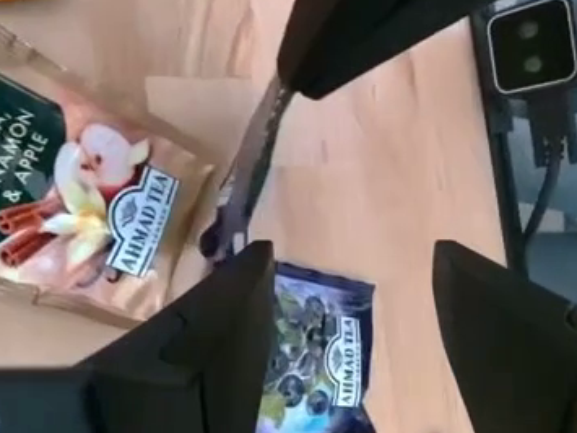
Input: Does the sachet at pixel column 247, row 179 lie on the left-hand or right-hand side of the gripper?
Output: left
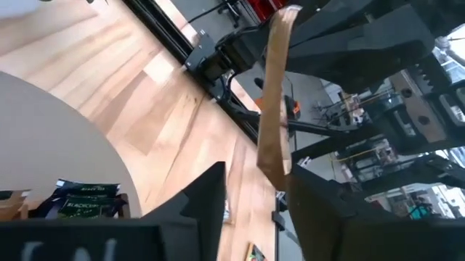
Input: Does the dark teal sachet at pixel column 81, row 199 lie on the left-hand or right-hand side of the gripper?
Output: left
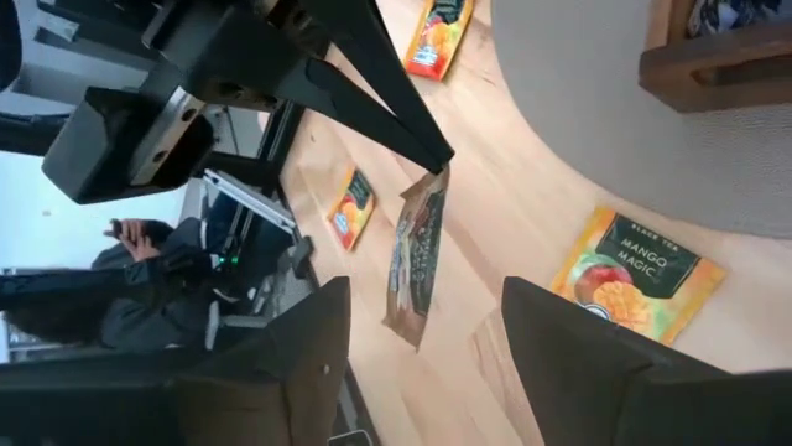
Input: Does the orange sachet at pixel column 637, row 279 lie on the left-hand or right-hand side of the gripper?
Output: right
